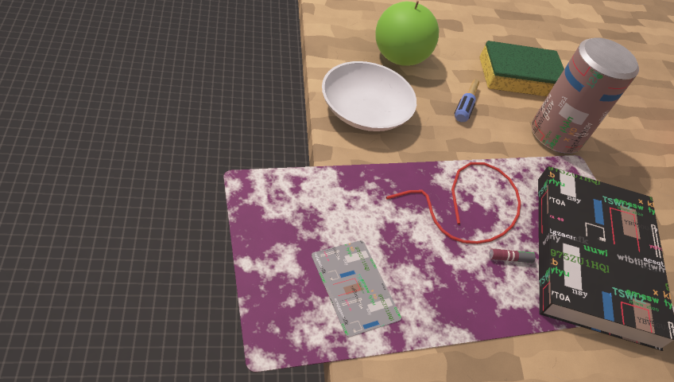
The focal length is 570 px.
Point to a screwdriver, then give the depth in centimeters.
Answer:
(466,103), 67.2 centimeters

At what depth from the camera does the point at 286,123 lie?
1764mm

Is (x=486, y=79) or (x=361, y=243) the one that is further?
(x=486, y=79)

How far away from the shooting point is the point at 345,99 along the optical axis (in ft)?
2.160

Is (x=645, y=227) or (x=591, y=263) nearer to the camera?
(x=591, y=263)

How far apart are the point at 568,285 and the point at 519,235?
0.249 ft

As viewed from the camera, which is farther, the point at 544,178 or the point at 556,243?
the point at 544,178

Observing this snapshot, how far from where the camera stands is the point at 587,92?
60.1 cm

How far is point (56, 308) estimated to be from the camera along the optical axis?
1274mm

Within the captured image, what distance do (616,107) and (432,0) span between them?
0.973 feet

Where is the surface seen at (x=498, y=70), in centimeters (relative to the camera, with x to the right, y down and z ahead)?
(20.1, -15.0, 70.7)

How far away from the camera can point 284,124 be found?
69.28 inches

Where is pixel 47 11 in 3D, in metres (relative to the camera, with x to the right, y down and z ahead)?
(-0.961, -0.594, 1.883)

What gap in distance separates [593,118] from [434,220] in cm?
22.0

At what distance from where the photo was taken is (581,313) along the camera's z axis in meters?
0.514

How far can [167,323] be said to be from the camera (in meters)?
1.299

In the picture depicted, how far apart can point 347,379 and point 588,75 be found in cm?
39.4

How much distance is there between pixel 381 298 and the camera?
505 millimetres

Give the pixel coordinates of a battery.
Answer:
(512, 255)

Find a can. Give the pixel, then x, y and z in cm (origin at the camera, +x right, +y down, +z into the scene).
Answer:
(584, 95), at (26.4, -10.2, 60.5)
